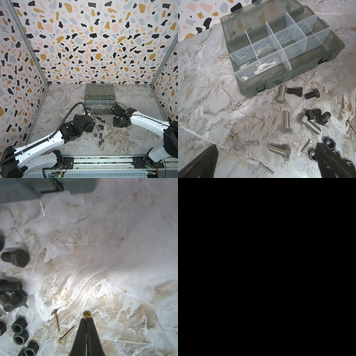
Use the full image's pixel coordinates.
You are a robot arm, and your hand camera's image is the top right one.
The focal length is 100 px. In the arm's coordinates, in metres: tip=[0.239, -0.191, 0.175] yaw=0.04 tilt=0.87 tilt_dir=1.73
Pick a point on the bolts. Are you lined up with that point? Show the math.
Bolts: at (287, 122)
Where the gripper would land, going straight down: (276, 144)
Error right in the picture ≈ 0.030 m
Error up in the picture ≈ 0.046 m
Picture right, in the arm's axes = (cos(yaw), sin(yaw)) = (cos(0.04), sin(0.04)) = (0.999, 0.040)
Picture up, in the arm's axes = (-sin(yaw), cos(yaw)) = (-0.040, 0.999)
Move = error right × picture right + error up × picture up = 0.030 × (0.999, 0.040) + 0.046 × (-0.040, 0.999) = (0.028, 0.047) m
Target = tip + move = (0.239, -0.191) + (0.028, 0.047) = (0.267, -0.144) m
Distance to move = √(0.028² + 0.047²) = 0.055 m
Lined up (within 0.02 m)? 0.055 ≥ 0.02, so no
